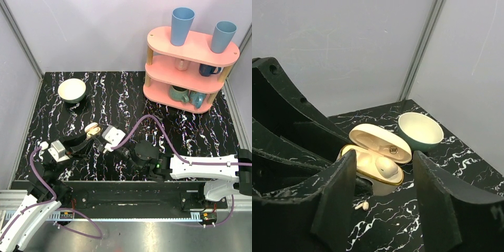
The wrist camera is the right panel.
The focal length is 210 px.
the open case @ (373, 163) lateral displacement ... left: 0.7 centimeters
